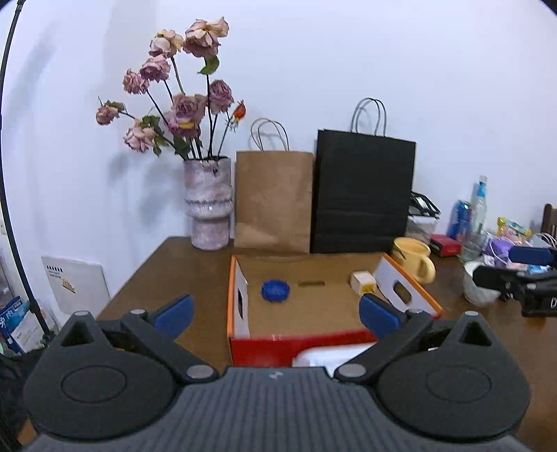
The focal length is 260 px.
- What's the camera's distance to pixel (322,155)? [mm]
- 601 millimetres.
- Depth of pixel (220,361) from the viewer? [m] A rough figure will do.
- 0.34 metres.
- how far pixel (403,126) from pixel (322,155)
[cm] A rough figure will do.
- 30 centimetres.
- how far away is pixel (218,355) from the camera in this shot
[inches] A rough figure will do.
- 14 inches.
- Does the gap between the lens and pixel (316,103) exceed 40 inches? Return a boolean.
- False
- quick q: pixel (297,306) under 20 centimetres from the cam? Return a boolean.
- False
